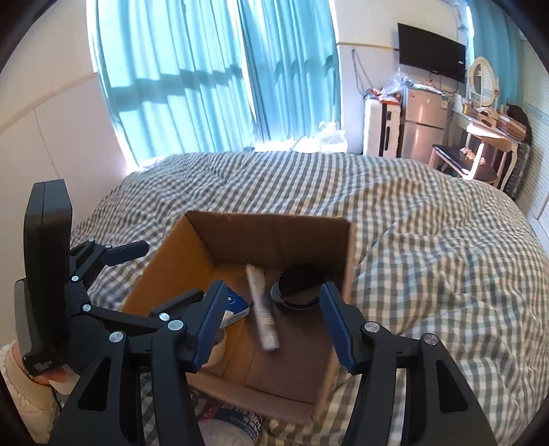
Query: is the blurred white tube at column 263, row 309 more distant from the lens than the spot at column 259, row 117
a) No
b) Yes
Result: a)
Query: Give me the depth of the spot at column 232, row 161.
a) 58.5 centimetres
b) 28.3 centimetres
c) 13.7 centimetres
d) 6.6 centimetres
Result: a)
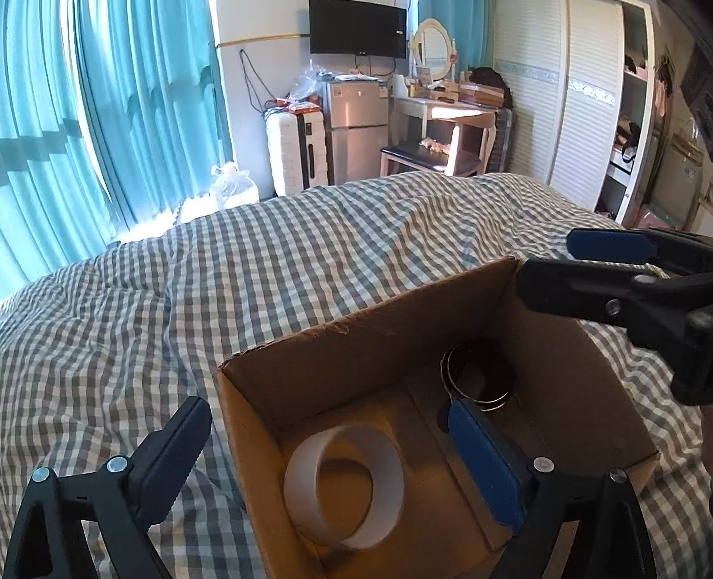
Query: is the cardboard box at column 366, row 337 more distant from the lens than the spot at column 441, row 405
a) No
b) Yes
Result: a)
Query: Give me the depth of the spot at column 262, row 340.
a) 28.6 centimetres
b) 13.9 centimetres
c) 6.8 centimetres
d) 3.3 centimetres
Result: a)
